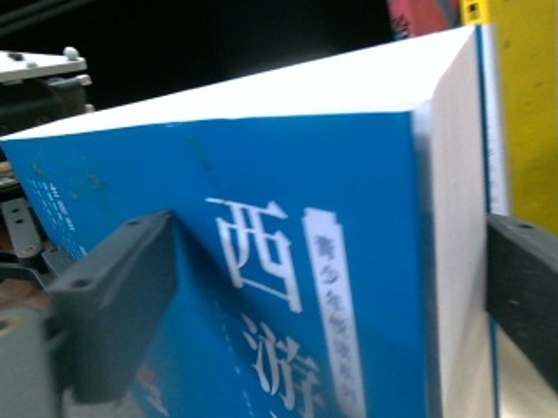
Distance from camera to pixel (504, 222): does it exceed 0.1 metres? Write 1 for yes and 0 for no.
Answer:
0
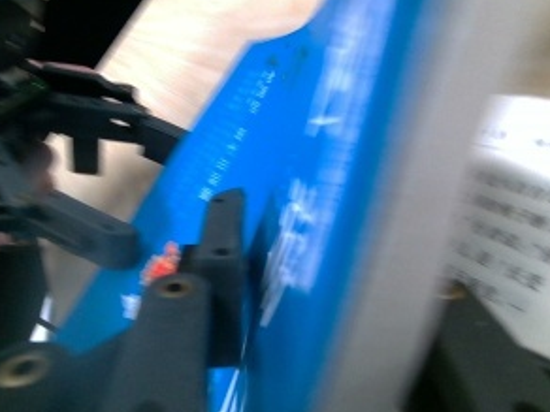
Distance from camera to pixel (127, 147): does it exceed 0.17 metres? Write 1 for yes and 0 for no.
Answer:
1
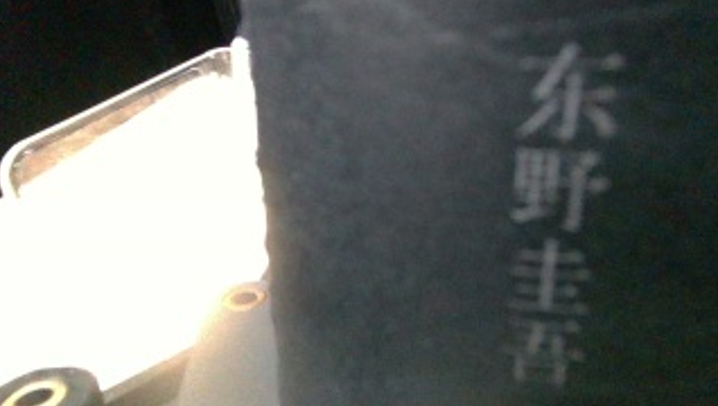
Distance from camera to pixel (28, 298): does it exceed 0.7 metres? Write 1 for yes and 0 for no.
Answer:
0
